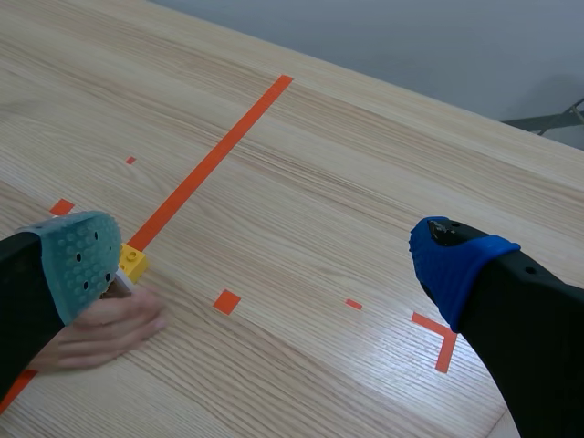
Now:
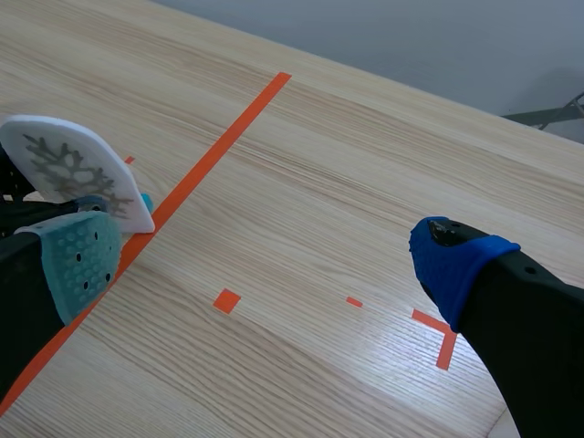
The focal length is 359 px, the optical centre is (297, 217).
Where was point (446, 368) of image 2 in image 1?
[445, 371]
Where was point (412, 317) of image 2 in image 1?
[412, 319]
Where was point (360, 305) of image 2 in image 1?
[360, 307]
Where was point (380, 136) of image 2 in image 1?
[380, 139]
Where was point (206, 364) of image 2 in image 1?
[205, 365]
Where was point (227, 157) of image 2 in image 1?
[229, 158]
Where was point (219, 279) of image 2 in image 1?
[219, 280]
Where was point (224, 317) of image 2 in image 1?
[224, 317]
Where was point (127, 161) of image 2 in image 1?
[128, 161]
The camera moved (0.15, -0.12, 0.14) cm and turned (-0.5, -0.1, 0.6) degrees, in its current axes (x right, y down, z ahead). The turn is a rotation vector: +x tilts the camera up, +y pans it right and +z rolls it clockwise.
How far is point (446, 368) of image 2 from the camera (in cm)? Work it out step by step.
Same point in image 1: (445, 371)
Lens distortion: small
With the camera's turn undone = (445, 371) rotated by (0.5, 0.1, -0.6) degrees = (447, 366)
Shift in y = 366 - 368 = -2 px, too small to triangulate
Estimated depth ≈ 31.4 cm
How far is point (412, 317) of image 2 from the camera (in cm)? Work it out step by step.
Same point in image 1: (412, 319)
Lens distortion: small
With the camera's turn undone = (412, 319) rotated by (0.5, 0.1, -0.6) degrees = (413, 314)
Shift in y = 314 - 317 = -3 px, too small to triangulate
Estimated depth ≈ 33.7 cm
